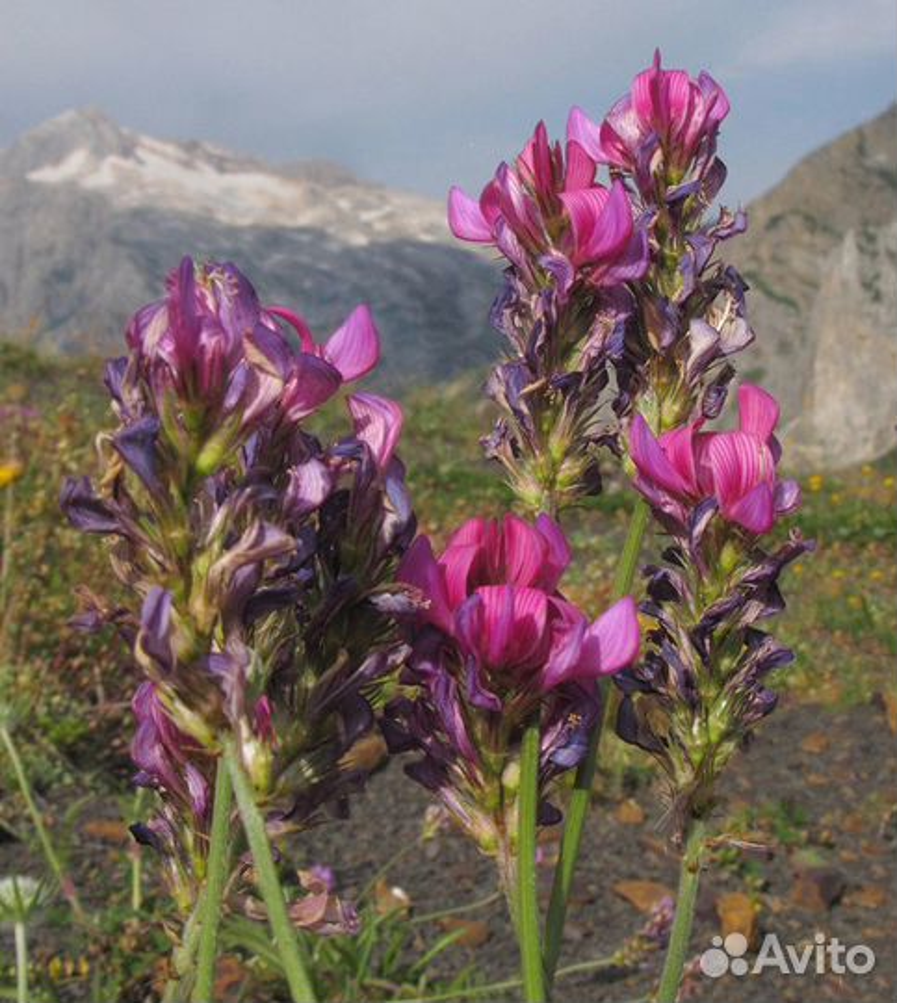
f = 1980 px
the rock seen at (643, 894) distance from lens (millimeters): 687
the flower stalk seen at (585, 769) depth (millimeters): 261
the surface at (461, 678) camera depth (millimeters): 246
the surface at (351, 658) to the flower stalk seen at (585, 769) dist (millimeters): 44
depth order the magenta flower seen at (517, 606) vs the purple flower seen at (554, 216) - farther: purple flower
